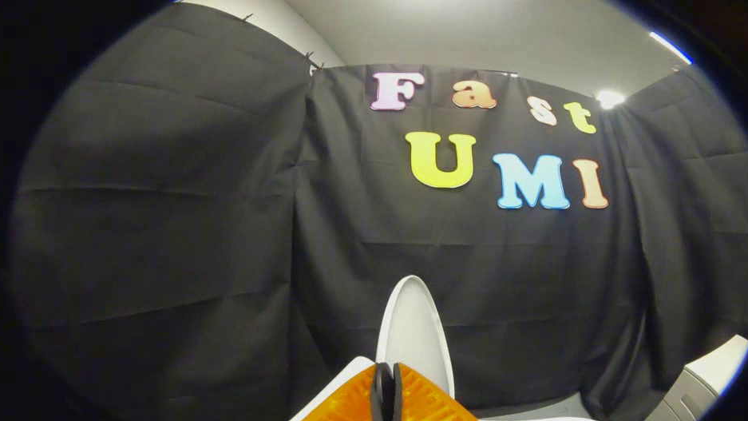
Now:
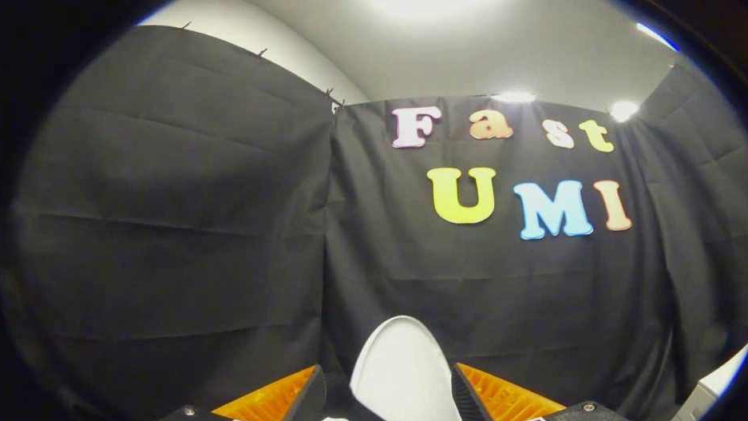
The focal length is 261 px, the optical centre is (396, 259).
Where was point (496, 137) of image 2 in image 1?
[479, 107]
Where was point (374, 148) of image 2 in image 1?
[351, 109]
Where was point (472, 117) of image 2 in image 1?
[456, 86]
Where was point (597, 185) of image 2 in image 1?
[576, 163]
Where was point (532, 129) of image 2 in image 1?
[516, 103]
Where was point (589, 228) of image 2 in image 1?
[566, 203]
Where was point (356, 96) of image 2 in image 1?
[336, 61]
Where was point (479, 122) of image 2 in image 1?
[463, 91]
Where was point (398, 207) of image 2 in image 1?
[373, 169]
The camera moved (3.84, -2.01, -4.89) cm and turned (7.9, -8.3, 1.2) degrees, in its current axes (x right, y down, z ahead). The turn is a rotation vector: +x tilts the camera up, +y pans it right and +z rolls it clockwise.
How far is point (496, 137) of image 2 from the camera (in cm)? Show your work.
In image 1: (479, 107)
Lens distortion: too large to triangulate
Depth by eye ≈ 112.8 cm
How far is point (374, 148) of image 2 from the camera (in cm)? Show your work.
In image 1: (351, 109)
Lens distortion: too large to triangulate
Depth by eye ≈ 115.4 cm
